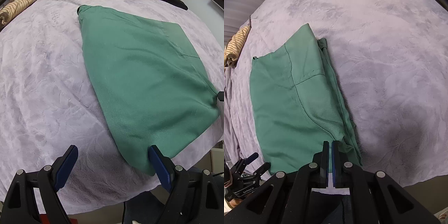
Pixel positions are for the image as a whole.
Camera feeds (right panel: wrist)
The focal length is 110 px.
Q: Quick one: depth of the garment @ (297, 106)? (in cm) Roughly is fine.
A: 16 cm
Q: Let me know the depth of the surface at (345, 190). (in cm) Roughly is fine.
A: 18 cm
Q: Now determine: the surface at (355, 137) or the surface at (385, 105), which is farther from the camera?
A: The surface at (355, 137)
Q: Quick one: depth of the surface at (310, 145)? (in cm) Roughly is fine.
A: 16 cm
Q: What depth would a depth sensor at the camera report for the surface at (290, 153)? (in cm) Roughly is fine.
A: 17 cm
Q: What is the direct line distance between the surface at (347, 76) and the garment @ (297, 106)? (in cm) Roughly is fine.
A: 9 cm
